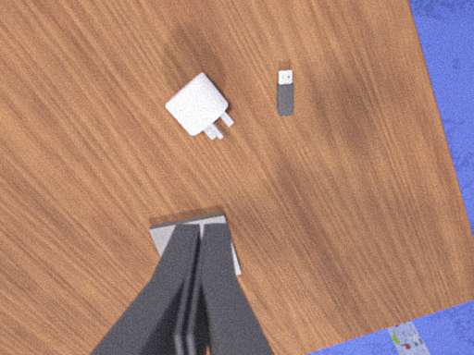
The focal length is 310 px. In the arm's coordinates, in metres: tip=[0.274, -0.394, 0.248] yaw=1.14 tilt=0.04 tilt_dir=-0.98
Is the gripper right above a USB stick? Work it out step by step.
USB stick: at (285, 93)
Where the gripper would land: (230, 87)
Gap right in the image ≈ 0.052 m
Gap up in the image ≈ -0.006 m
Image right, in the arm's axes = (cos(yaw), sin(yaw)) = (cos(1.14), sin(1.14)) = (0.418, 0.909)
Image up, in the arm's axes = (-sin(yaw), cos(yaw)) = (-0.909, 0.418)
Move = gap right · image right + gap up · image up = 0.052 · (0.418, 0.909) + (-0.006) · (-0.909, 0.418) = (0.027, 0.045) m
Goal = tip + move = (0.274, -0.394) + (0.027, 0.045) = (0.301, -0.349) m
Distance to move = √(0.027² + 0.045²) = 0.052 m
Lined up (within 0.02 m)? 0.052 ≥ 0.02, so no
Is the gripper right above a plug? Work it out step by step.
Plug: at (200, 107)
Where the gripper would land: (230, 87)
Gap right in the image ≈ -0.025 m
Gap up in the image ≈ -0.009 m
Image right, in the arm's axes = (cos(yaw), sin(yaw)) = (cos(1.14), sin(1.14)) = (0.418, 0.909)
Image up, in the arm's axes = (-sin(yaw), cos(yaw)) = (-0.909, 0.418)
Move = gap right · image right + gap up · image up = -0.025 · (0.418, 0.909) + (-0.009) · (-0.909, 0.418) = (-0.002, -0.026) m
Goal = tip + move = (0.274, -0.394) + (-0.002, -0.026) = (0.272, -0.420) m
Distance to move = √((-0.002)² + (-0.026)²) = 0.026 m
Lined up (within 0.02 m)? 0.026 ≥ 0.02, so no
